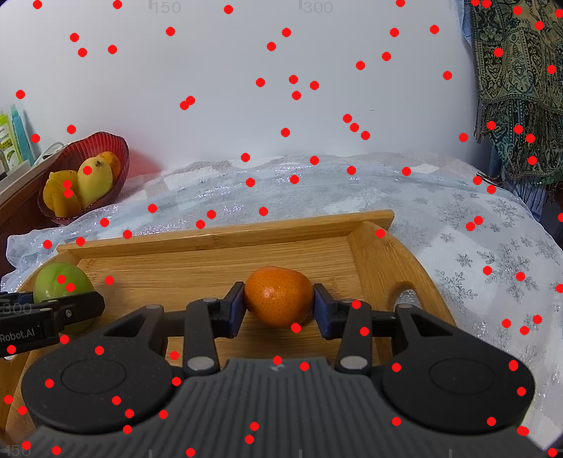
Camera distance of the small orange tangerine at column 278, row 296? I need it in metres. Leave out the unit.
0.122
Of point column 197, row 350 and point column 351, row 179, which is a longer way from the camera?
point column 351, row 179
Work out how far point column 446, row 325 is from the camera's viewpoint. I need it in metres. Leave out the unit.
0.071
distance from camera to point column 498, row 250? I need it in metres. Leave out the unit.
0.196
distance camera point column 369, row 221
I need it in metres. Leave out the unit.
0.211
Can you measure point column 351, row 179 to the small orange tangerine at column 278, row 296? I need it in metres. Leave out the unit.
0.266
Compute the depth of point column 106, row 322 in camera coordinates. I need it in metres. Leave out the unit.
0.173
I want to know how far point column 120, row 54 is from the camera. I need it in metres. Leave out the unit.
0.389
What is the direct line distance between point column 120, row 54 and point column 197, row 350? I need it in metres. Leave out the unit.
0.600
